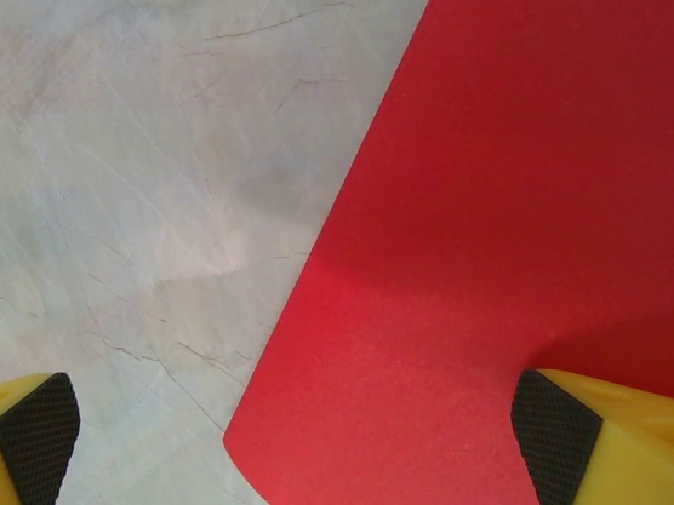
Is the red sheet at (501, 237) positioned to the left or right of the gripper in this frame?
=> right
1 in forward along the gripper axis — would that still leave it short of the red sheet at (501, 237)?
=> no
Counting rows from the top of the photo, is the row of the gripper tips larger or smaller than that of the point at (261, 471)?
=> smaller
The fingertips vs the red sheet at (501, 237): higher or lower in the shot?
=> lower
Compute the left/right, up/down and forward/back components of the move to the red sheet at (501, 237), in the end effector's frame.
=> 1.6 in to the right, 1.1 in up and 0.5 in forward
